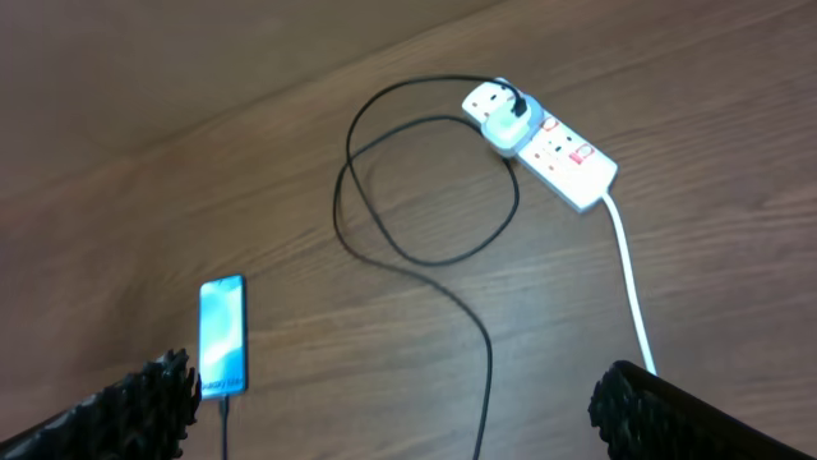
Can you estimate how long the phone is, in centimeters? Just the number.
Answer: 16
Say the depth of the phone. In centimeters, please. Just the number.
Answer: 59
